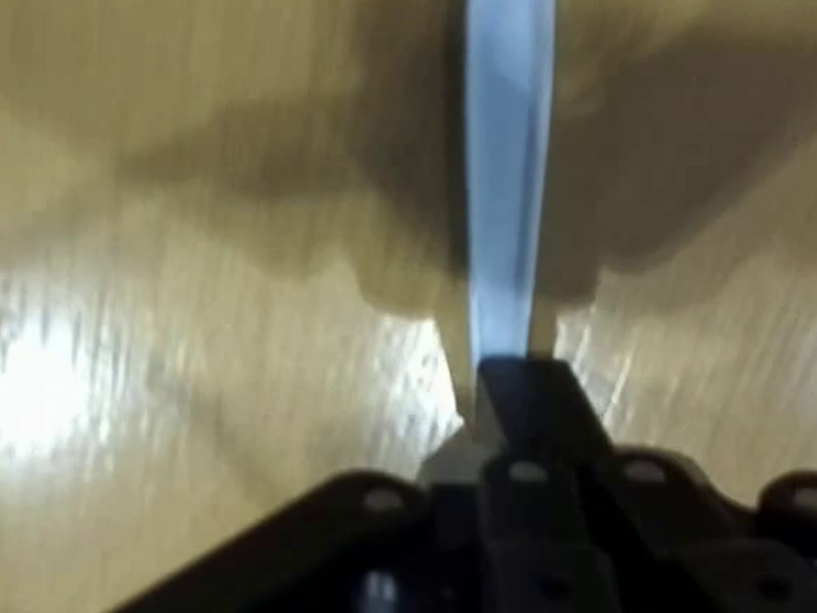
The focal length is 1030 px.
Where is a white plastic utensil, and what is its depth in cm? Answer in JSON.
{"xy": [510, 88], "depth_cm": 14.8}
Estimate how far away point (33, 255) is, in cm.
16.1
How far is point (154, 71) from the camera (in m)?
0.148
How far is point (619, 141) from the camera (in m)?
0.155
